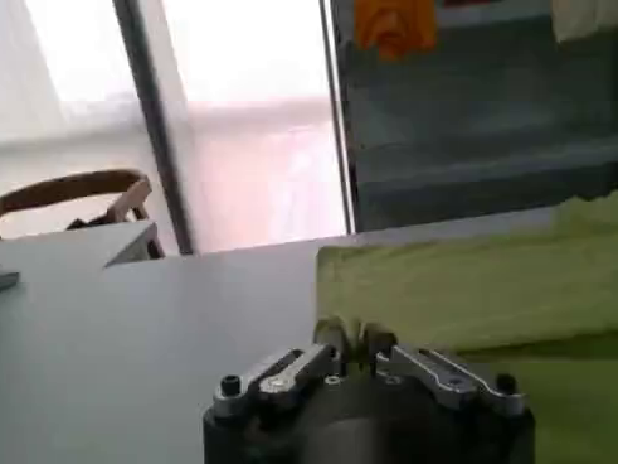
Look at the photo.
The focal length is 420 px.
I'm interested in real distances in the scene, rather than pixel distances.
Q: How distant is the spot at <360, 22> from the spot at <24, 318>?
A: about 846 millimetres
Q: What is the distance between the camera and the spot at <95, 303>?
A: about 453 millimetres
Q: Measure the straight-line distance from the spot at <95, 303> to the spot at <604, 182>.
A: about 1562 millimetres
